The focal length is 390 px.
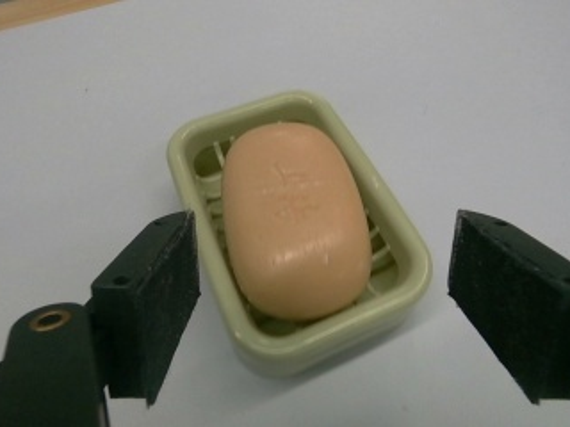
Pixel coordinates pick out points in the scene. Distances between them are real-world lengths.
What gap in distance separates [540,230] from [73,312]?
20.5 cm

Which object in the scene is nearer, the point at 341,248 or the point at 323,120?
the point at 341,248

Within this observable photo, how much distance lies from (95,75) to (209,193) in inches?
5.35

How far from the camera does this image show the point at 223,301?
0.464 feet

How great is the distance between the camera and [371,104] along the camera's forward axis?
23.6 cm

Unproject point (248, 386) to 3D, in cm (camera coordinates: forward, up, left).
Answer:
(15.6, -7.0, 1.5)

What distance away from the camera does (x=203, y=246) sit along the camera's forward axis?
153 mm

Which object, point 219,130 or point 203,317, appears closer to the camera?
point 203,317

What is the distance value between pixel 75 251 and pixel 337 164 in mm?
132

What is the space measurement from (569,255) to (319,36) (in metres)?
0.20

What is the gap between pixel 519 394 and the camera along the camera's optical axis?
0.504ft

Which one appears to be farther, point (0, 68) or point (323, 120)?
point (0, 68)

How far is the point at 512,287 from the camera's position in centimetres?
7.9

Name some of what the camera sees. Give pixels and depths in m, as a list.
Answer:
- soap dish (298, 347): 0.134 m
- sheet (40, 152): 0.218 m

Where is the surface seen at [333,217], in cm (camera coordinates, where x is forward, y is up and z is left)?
(14.6, -0.2, -1.8)

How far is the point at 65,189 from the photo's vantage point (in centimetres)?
20.5

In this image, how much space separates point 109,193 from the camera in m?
0.20

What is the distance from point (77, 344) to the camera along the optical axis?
0.06 meters
